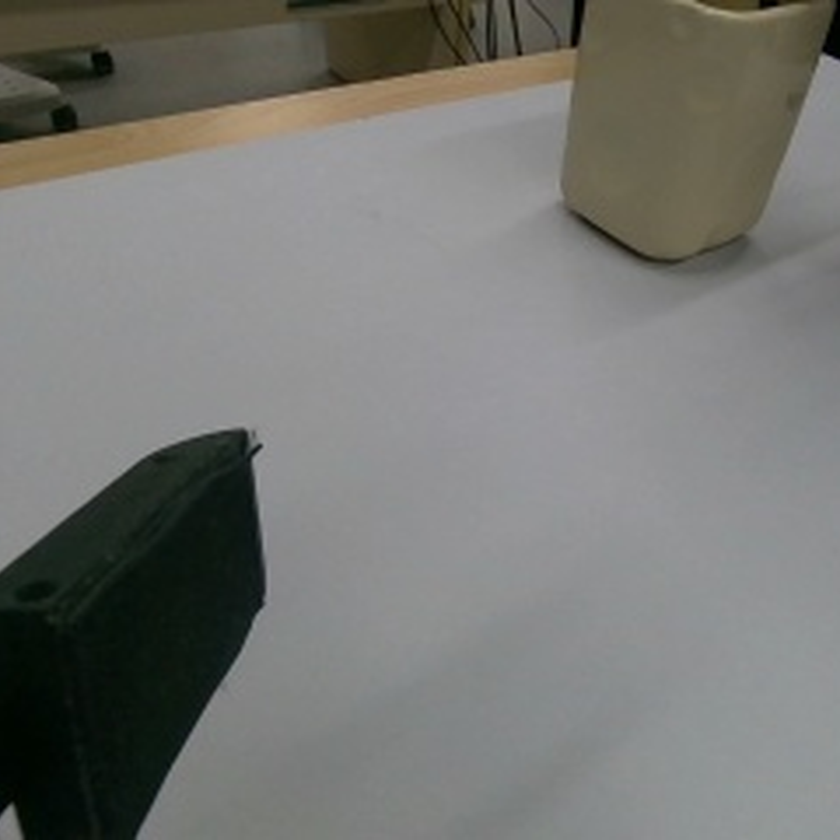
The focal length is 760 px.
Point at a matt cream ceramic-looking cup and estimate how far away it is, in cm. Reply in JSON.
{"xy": [694, 78], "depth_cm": 28.5}
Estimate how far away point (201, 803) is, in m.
0.165
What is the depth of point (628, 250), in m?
0.353
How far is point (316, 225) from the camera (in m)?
0.343
